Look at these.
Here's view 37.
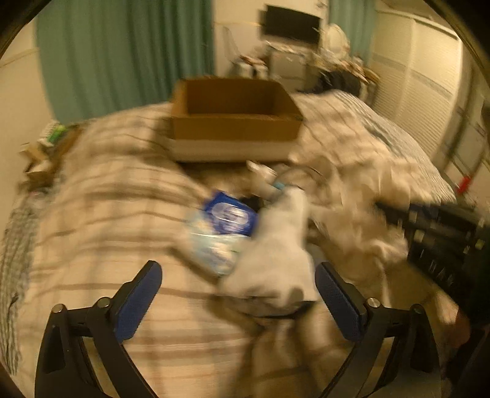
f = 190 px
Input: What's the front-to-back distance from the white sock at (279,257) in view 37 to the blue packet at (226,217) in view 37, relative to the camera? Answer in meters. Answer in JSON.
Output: {"result_m": 0.037}
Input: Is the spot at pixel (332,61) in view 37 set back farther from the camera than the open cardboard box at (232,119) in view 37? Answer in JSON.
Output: {"result": true}
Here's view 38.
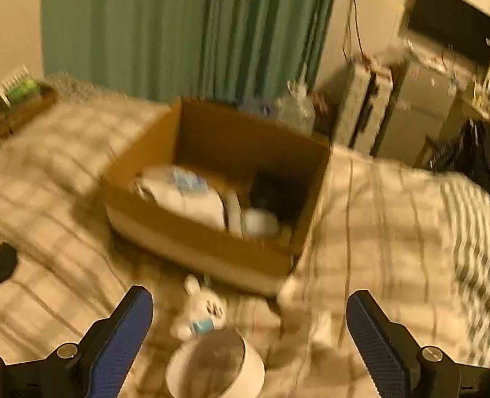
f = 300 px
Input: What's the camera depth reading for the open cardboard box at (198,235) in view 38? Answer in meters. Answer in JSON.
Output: {"result_m": 0.268}
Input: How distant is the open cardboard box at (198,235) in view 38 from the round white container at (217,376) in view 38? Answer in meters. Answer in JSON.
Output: {"result_m": 0.129}
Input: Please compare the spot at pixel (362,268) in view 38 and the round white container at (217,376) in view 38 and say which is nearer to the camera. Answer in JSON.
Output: {"result": "round white container at (217,376) in view 38"}
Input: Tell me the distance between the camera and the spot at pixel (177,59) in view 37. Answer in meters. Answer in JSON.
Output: {"result_m": 1.531}
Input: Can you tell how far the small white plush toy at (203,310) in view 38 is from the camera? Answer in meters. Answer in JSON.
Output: {"result_m": 0.260}
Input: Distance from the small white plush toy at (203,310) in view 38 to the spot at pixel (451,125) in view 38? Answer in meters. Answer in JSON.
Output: {"result_m": 2.100}
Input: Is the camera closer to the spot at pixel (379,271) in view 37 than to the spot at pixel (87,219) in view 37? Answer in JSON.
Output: {"result": true}
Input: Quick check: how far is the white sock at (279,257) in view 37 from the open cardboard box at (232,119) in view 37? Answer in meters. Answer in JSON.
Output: {"result_m": 0.195}
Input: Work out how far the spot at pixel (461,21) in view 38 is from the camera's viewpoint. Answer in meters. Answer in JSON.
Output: {"result_m": 1.407}
